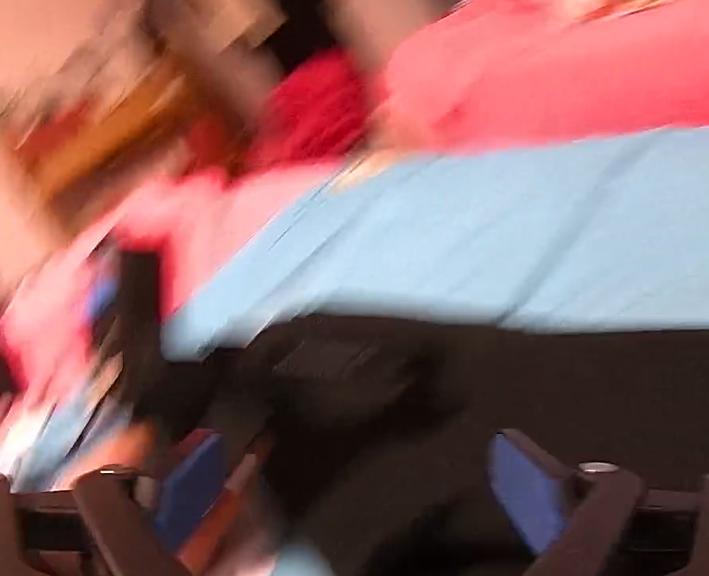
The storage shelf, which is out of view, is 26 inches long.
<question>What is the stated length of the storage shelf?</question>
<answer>26 inches</answer>
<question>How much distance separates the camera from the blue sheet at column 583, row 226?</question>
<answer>around 0.373 m</answer>
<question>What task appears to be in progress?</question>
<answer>The gripper appears to be moving with its jaws open, but the specific task is unclear.</answer>
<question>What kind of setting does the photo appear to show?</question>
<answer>A cluttered indoor space</answer>
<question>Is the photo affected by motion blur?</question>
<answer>Yes, much of the photo is blurred by motion.</answer>
